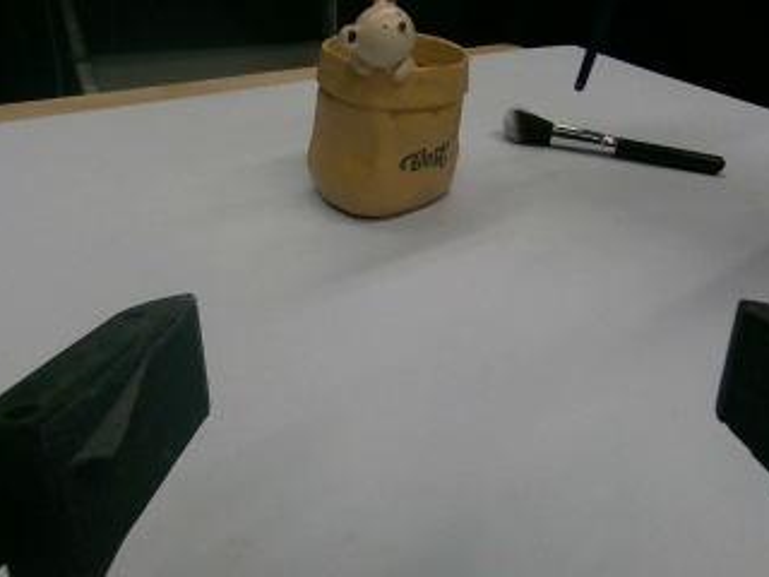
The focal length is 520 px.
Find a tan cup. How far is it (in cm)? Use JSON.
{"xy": [380, 162], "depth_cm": 25.8}
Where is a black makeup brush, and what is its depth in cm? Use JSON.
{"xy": [529, 131], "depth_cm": 36.8}
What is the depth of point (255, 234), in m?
0.261
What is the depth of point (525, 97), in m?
0.463
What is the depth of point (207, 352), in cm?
19.5
